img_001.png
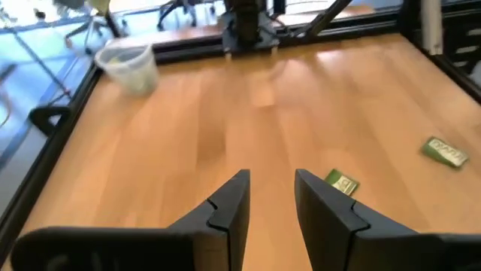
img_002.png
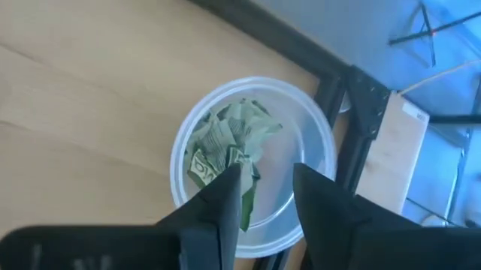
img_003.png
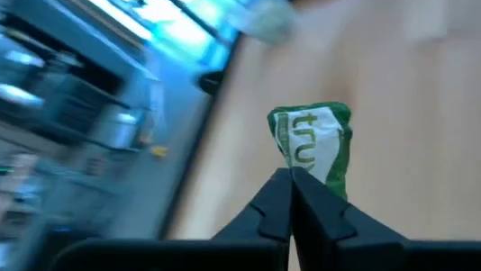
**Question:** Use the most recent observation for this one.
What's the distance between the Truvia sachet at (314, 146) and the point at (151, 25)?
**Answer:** Straight line: 417.2 centimeters.

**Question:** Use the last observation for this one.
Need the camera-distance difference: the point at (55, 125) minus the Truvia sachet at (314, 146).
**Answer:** Estimated 261.6 centimeters.

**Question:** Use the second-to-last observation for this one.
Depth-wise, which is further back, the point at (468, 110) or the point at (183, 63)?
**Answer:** The point at (468, 110) is deeper.

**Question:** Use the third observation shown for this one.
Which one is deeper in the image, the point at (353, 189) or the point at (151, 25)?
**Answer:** The point at (151, 25).

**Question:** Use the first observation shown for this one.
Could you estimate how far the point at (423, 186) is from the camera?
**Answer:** Looks like 31.4 centimeters.

